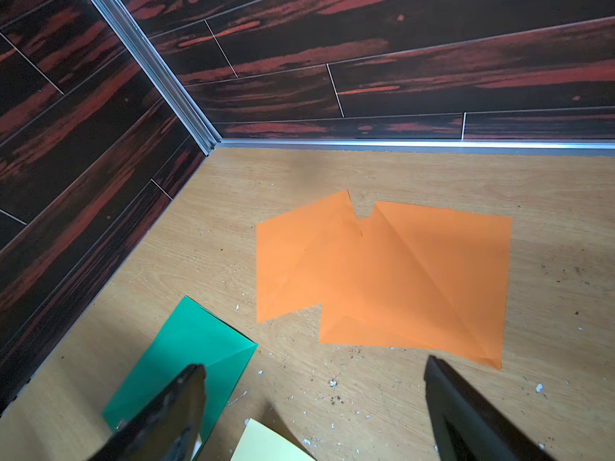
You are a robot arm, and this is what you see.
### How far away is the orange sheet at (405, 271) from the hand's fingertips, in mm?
roughly 296mm

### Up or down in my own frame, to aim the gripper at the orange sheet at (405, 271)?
down

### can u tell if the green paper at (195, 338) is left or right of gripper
left

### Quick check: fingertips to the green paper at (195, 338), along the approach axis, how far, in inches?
roughly 9.3in

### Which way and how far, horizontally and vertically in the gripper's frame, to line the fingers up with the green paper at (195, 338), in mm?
left: 187mm; down: 248mm

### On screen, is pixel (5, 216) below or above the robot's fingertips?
above

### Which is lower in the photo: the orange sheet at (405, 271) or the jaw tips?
the jaw tips

